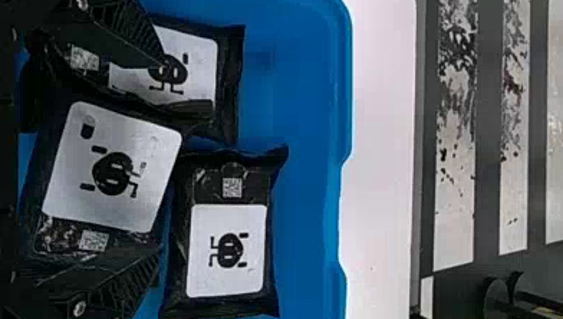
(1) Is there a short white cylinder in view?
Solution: No.
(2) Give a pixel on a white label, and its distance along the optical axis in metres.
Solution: (x=109, y=171), 0.180 m
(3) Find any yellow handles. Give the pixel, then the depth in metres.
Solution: Not in view.
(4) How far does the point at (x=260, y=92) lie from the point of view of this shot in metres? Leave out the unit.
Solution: 0.270
